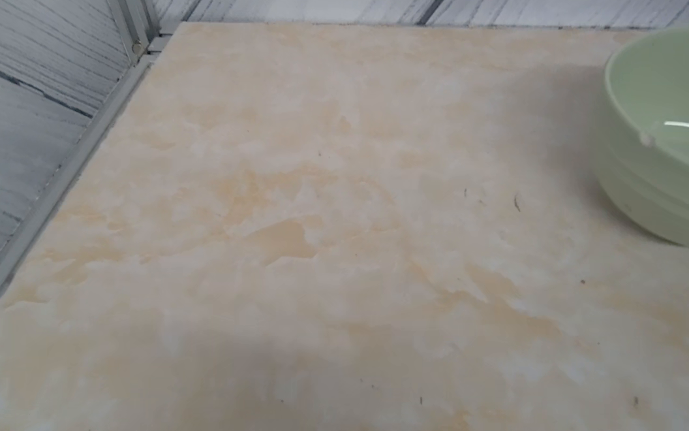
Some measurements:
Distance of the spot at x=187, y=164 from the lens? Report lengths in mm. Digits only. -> 271
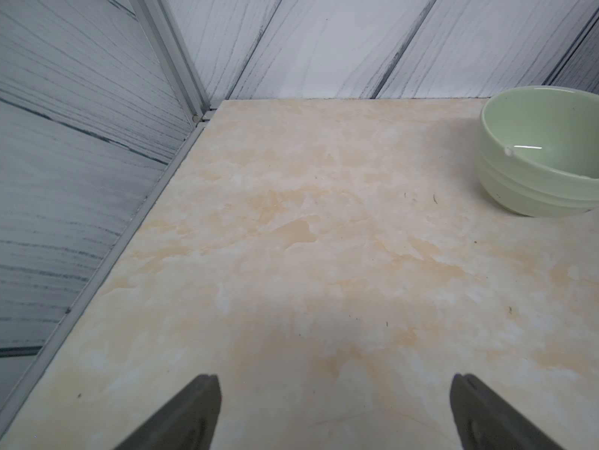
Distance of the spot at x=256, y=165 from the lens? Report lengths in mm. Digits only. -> 282
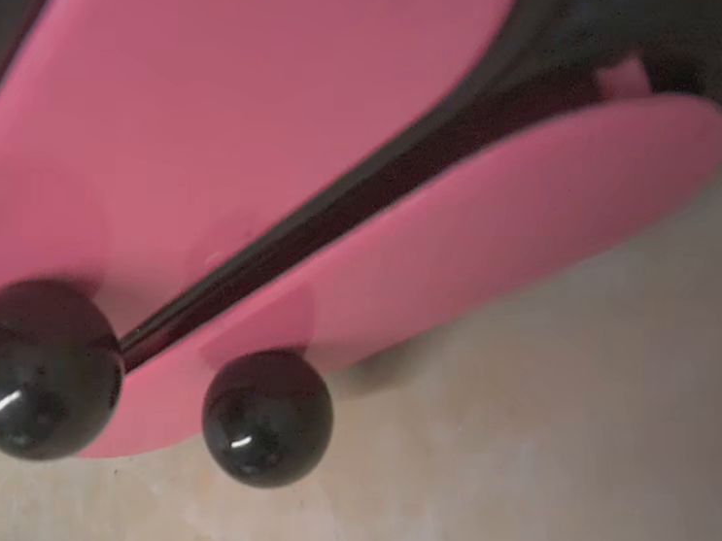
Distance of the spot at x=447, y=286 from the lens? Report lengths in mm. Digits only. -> 129
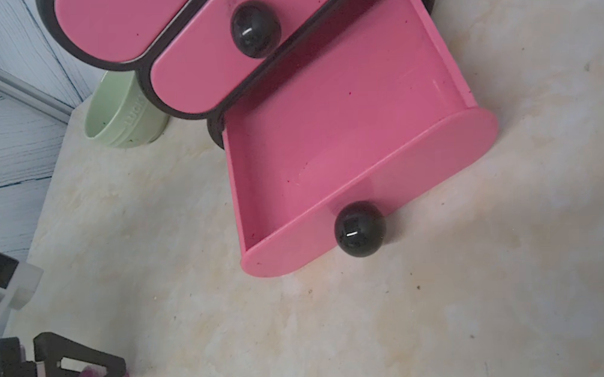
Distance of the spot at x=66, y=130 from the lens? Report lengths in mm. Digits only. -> 764
